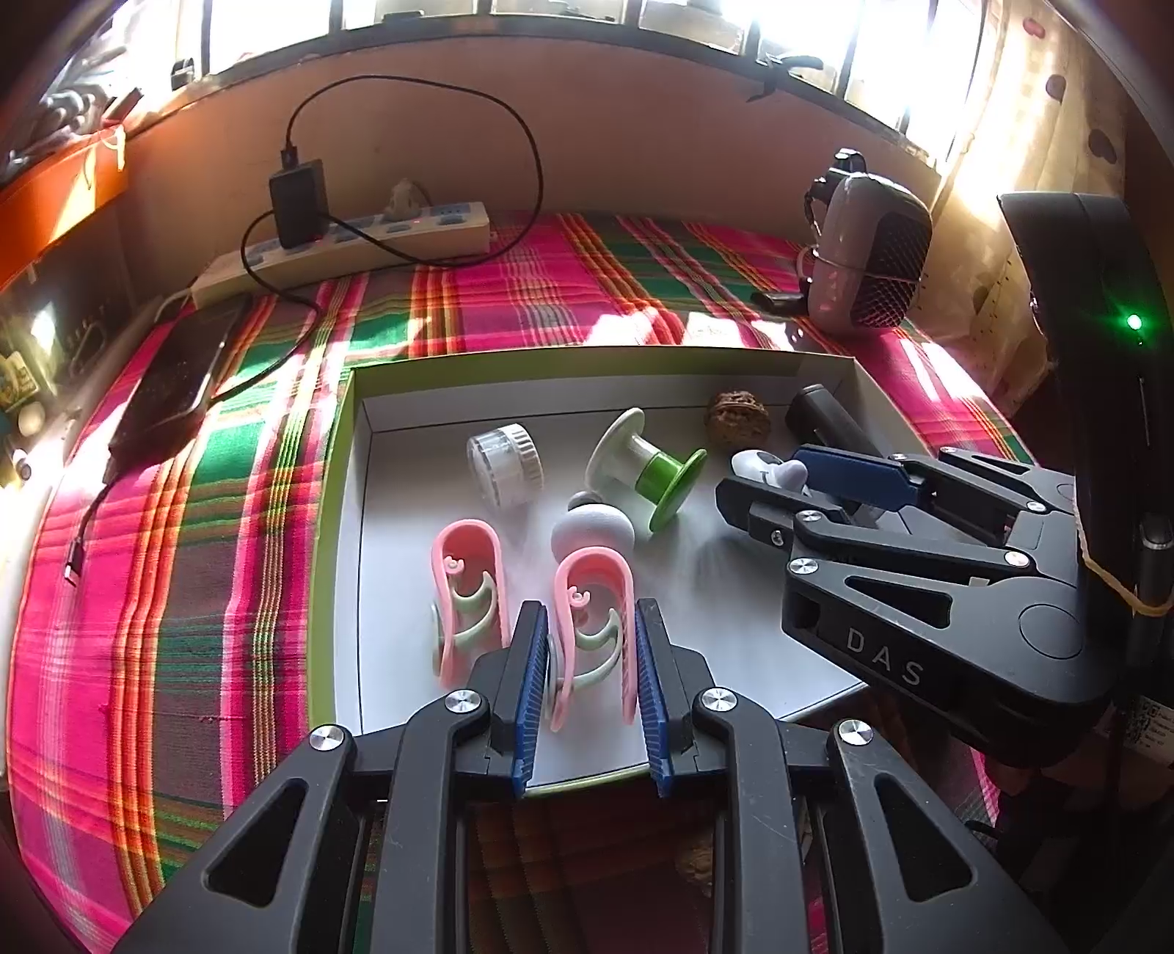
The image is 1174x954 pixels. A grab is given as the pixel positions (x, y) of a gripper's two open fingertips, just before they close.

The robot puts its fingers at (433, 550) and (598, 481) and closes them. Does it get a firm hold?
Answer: No

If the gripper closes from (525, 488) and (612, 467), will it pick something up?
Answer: No

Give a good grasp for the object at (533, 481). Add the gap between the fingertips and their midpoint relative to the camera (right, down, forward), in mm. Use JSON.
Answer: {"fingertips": [[451, 511], [558, 473]], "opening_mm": 42, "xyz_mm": [-29, -2, 160]}

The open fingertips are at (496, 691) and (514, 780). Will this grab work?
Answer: No

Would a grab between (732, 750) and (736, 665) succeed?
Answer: No

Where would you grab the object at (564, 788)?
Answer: [[565, 741], [586, 830]]

